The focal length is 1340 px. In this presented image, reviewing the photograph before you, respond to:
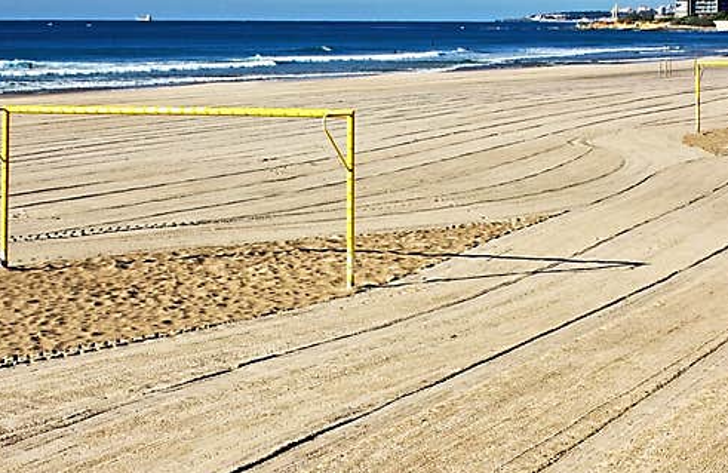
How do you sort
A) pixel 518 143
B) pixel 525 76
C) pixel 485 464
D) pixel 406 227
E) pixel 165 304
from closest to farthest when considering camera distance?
pixel 485 464 < pixel 165 304 < pixel 406 227 < pixel 518 143 < pixel 525 76

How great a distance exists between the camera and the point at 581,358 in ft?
28.9

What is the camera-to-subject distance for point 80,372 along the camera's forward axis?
8345 millimetres

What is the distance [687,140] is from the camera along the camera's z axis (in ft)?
78.9

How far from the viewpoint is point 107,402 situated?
25.3 feet

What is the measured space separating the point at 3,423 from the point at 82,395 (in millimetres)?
654

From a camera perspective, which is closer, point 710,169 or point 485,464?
point 485,464

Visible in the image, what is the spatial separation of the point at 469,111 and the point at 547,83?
1248 cm

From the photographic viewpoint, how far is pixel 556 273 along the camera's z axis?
1177 cm

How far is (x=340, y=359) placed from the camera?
8.77m

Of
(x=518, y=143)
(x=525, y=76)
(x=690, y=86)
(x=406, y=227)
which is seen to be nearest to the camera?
(x=406, y=227)

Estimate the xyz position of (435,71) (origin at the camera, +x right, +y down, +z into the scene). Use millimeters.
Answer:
(2832, -6564, 53458)

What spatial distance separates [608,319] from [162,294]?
3.51 m

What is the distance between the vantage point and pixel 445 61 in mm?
68873

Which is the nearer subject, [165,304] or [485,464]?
[485,464]

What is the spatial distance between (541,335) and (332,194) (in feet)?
25.2

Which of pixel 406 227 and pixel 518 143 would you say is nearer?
pixel 406 227

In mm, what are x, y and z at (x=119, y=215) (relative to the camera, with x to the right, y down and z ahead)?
(-2758, -234, 14995)

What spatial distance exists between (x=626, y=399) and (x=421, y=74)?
42.3m

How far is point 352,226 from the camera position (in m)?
11.2

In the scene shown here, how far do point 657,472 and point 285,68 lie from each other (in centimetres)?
5365

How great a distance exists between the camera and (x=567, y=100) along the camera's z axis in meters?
33.9

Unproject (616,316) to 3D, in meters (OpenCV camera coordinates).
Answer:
(1.87, 0.59, 10.03)
